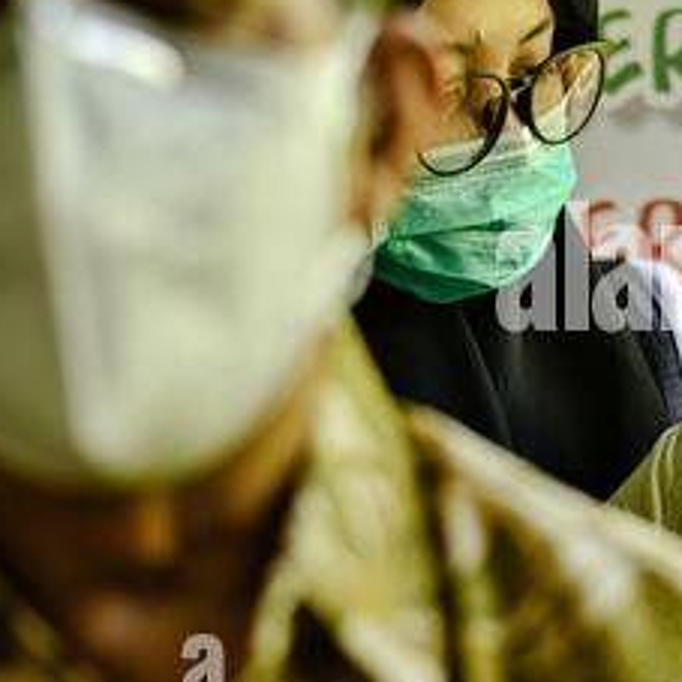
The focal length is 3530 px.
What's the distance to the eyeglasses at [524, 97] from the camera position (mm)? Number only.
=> 1913
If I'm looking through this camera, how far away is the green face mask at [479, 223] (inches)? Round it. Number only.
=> 75
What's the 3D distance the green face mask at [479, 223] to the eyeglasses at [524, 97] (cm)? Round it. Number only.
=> 7
